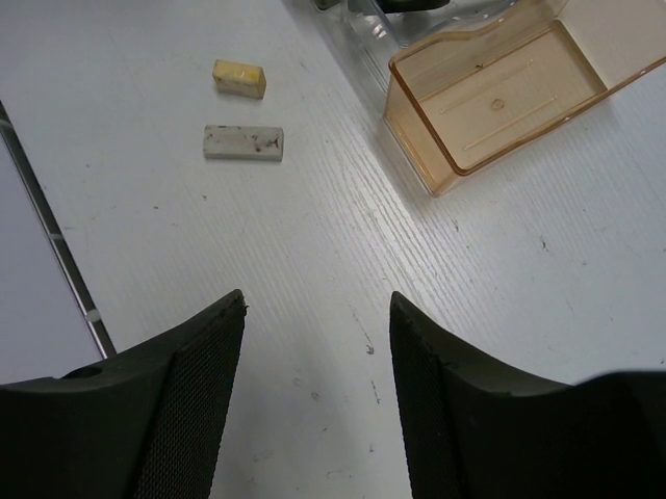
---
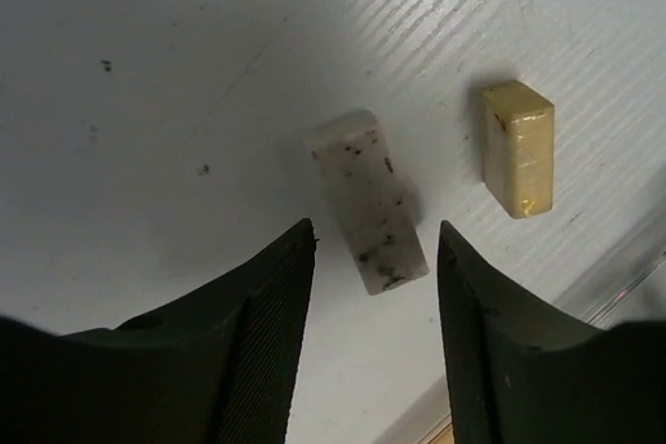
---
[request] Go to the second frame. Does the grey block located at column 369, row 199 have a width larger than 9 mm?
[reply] Yes
